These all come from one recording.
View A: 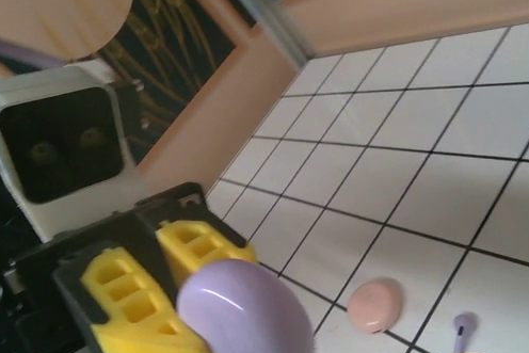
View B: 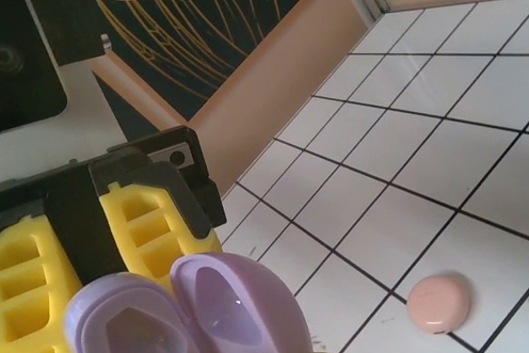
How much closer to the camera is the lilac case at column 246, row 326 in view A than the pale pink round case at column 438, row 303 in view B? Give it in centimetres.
21.6 cm
